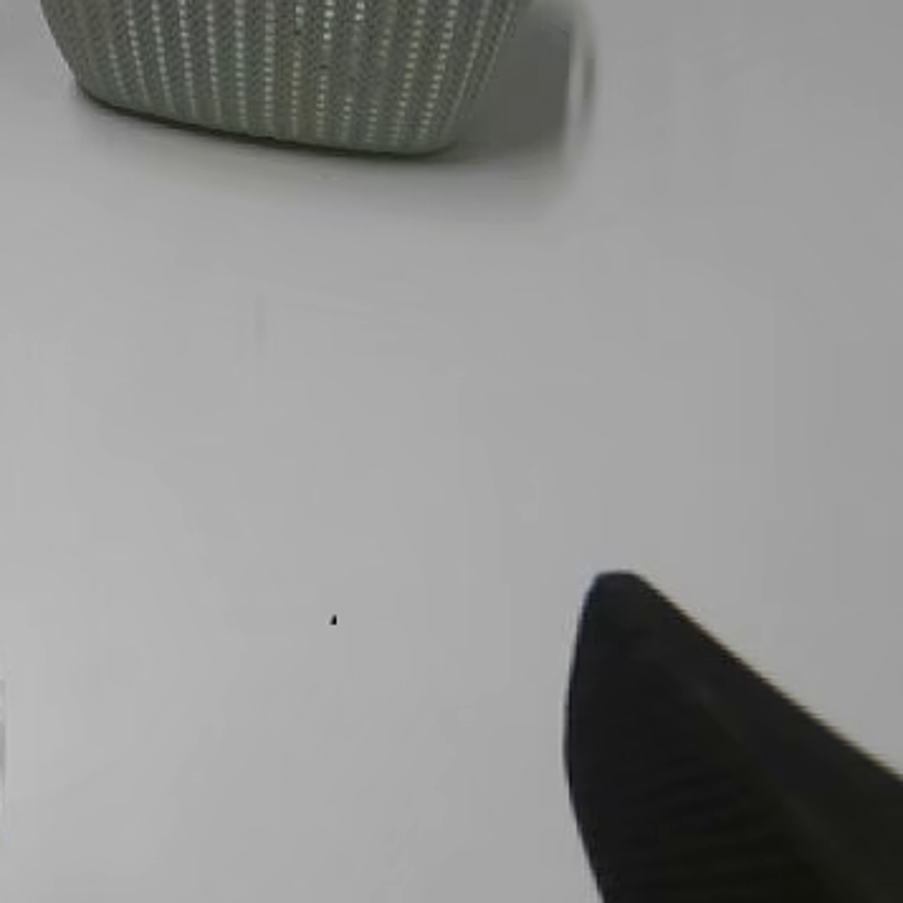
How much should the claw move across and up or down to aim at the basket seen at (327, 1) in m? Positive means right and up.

(0.020, 0.024)

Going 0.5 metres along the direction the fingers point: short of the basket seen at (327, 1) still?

no

